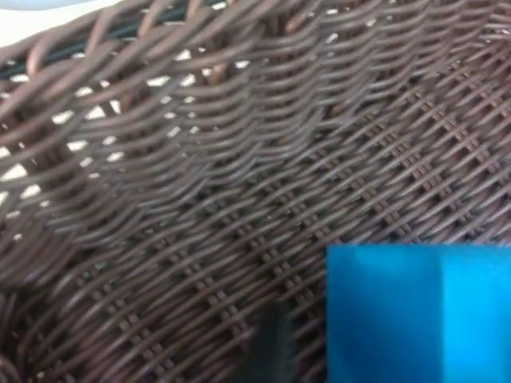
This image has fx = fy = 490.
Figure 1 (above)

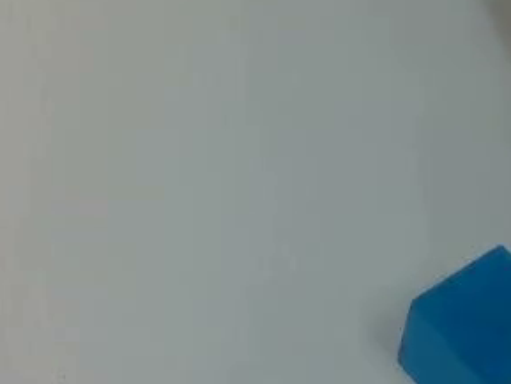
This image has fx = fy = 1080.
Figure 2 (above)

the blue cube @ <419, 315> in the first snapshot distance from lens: 0.098m
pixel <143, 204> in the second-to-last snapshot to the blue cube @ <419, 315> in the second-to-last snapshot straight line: 0.082m
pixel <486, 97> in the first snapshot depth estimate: 0.196m
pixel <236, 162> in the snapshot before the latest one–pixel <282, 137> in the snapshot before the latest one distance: 0.019m
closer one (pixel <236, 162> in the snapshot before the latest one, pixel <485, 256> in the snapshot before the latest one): pixel <485, 256> in the snapshot before the latest one
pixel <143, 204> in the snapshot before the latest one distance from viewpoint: 0.142m
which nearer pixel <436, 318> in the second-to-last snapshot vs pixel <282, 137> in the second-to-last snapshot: pixel <436, 318> in the second-to-last snapshot
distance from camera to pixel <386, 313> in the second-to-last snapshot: 0.108m
